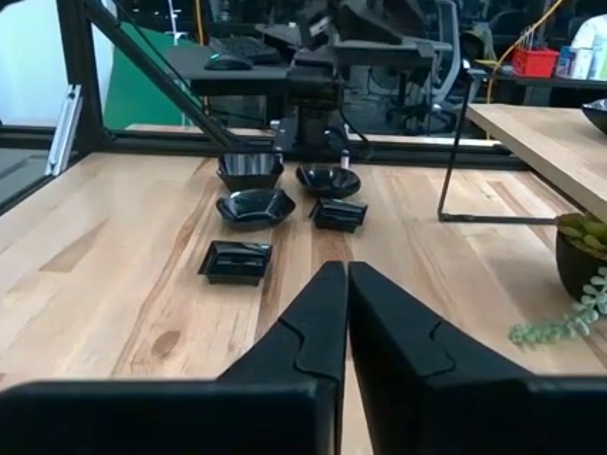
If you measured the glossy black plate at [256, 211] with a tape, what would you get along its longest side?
85 millimeters
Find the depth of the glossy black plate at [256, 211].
510 millimeters
